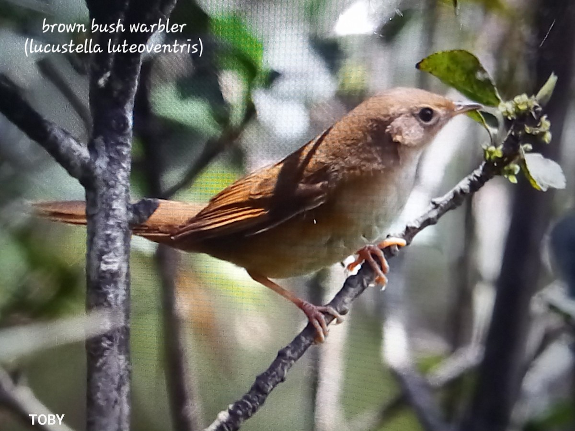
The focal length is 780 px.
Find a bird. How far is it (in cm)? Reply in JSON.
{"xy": [310, 198], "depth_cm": 24.4}
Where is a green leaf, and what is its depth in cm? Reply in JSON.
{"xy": [462, 74], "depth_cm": 22.1}
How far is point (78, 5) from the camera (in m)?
0.27
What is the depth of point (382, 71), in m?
0.23
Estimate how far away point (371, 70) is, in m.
0.23
